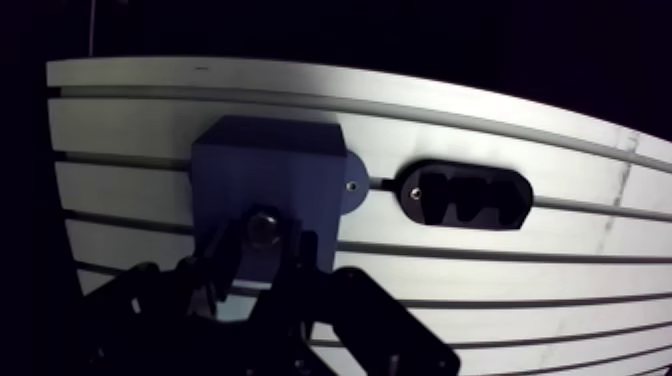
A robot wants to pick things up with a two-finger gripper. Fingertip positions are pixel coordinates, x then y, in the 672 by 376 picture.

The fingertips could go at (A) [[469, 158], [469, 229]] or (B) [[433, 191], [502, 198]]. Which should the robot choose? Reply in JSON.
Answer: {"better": "A", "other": "too_narrow"}

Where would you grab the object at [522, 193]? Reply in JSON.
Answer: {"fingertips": [[467, 230], [469, 157]]}

